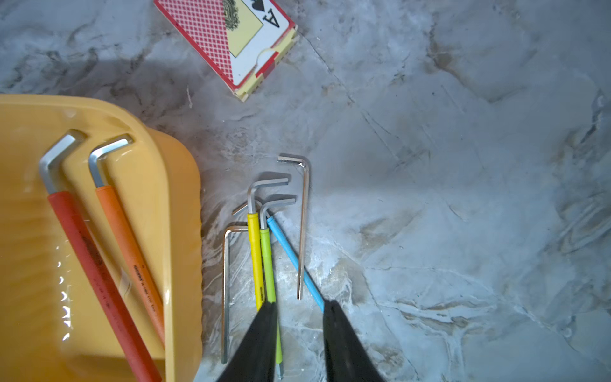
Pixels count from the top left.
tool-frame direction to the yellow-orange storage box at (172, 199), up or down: Up.
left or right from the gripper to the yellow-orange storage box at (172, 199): Left.
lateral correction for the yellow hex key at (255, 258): Left.
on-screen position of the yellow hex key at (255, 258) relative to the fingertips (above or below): Above.
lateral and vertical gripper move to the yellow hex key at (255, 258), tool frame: Left by 4.1 centimetres, down by 4.4 centimetres.
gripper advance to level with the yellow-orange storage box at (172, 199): 5.4 centimetres.
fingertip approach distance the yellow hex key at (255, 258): 7.8 centimetres.
